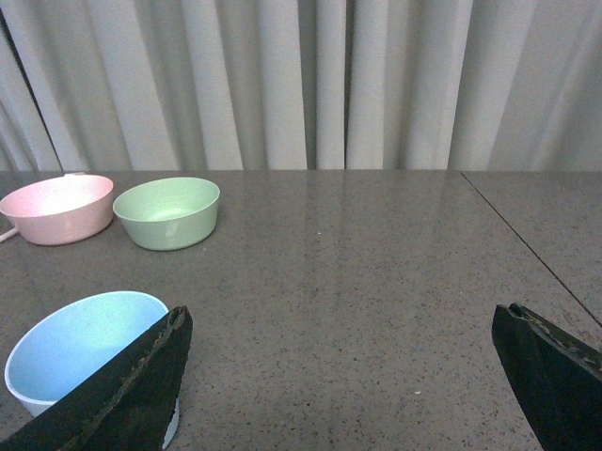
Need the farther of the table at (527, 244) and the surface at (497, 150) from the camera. surface at (497, 150)
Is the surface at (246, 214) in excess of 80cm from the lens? nope
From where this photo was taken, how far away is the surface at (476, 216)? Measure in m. 0.485
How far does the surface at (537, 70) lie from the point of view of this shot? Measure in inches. 22.5
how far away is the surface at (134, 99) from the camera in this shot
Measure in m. 0.596
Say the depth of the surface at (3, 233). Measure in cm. 46.0
